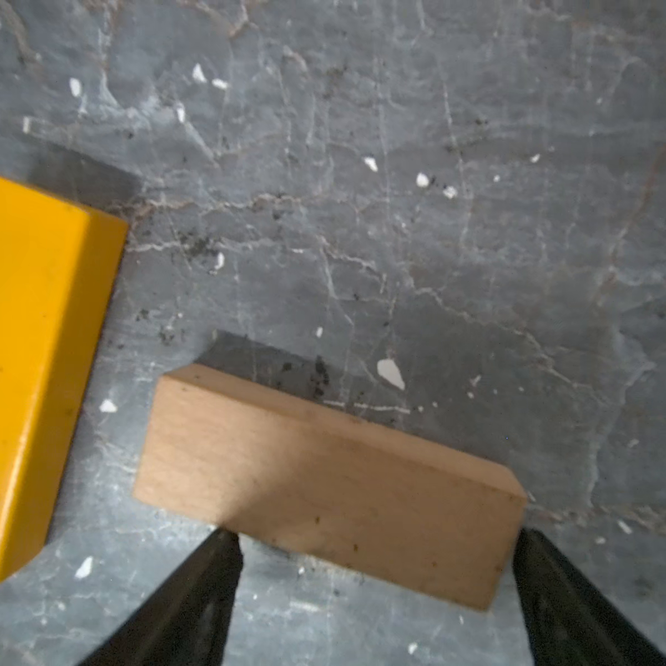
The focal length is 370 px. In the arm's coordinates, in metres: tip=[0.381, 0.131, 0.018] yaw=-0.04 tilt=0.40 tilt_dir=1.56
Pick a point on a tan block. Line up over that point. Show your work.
Tan block: pixel (326, 491)
Spot straight below the gripper: (385, 546)
Gap right in the picture ≈ -0.014 m
Gap up in the picture ≈ 0.016 m
Picture right, in the arm's axes = (cos(yaw), sin(yaw)) = (cos(-0.04), sin(-0.04)) = (0.999, -0.040)
Picture up, in the arm's axes = (-sin(yaw), cos(yaw)) = (0.040, 0.999)
Move = gap right × picture right + gap up × picture up = -0.014 × (0.999, -0.040) + 0.016 × (0.040, 0.999) = (-0.013, 0.017) m
Goal = tip + move = (0.381, 0.131) + (-0.013, 0.017) = (0.368, 0.148) m
Distance to move = √((-0.013)² + 0.017²) = 0.021 m
Lined up already (within 0.02 m)? 0.021 ≥ 0.02, so no
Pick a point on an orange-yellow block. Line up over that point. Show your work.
Orange-yellow block: pixel (3, 376)
Spot straight below the gripper: (385, 546)
Gap right in the picture ≈ -0.090 m
Gap up in the picture ≈ 0.041 m
Picture right, in the arm's axes = (cos(yaw), sin(yaw)) = (cos(-0.04), sin(-0.04)) = (0.999, -0.040)
Picture up, in the arm's axes = (-sin(yaw), cos(yaw)) = (0.040, 0.999)
Move = gap right × picture right + gap up × picture up = -0.090 × (0.999, -0.040) + 0.041 × (0.040, 0.999) = (-0.088, 0.045) m
Goal = tip + move = (0.381, 0.131) + (-0.088, 0.045) = (0.293, 0.176) m
Distance to move = √((-0.088)² + 0.045²) = 0.099 m
Lined up already (within 0.02 m)? 0.099 ≥ 0.02, so no
